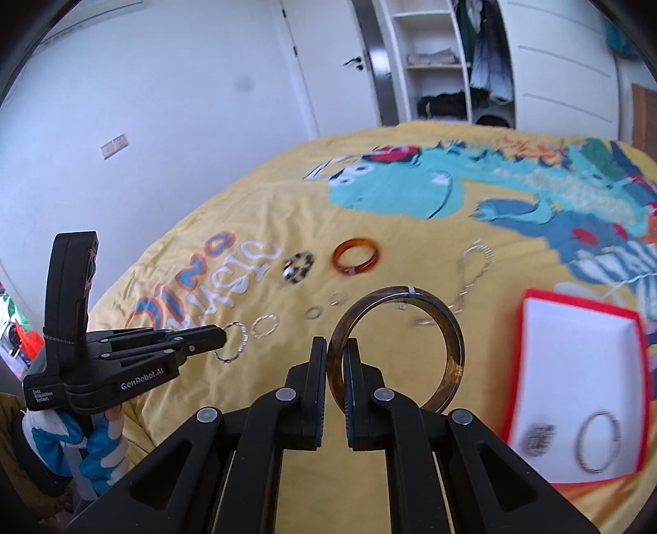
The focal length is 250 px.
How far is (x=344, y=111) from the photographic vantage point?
1727mm

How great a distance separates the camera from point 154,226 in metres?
1.23

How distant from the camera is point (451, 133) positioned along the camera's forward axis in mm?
799

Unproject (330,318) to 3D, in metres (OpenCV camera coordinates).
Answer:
(-0.004, 0.048, 0.322)

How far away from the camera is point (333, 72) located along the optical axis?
59.18 inches

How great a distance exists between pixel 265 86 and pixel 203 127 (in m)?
0.74

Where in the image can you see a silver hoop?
[597,442]

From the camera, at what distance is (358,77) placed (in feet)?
4.54

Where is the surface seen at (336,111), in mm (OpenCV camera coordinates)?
(15, -1420, 1793)

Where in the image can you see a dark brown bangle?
(435, 324)

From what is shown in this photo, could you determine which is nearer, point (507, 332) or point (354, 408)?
point (354, 408)

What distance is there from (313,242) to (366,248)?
0.11 metres

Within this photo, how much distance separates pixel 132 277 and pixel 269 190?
49.0 centimetres

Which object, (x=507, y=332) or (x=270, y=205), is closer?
(x=507, y=332)

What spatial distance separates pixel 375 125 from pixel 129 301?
1833 mm

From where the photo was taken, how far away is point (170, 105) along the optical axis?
41.54 inches

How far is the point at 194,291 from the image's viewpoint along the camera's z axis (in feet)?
1.36

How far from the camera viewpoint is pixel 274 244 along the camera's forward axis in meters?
0.47

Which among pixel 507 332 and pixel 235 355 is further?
pixel 235 355

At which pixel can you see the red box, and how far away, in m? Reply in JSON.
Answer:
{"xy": [529, 362], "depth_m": 0.204}
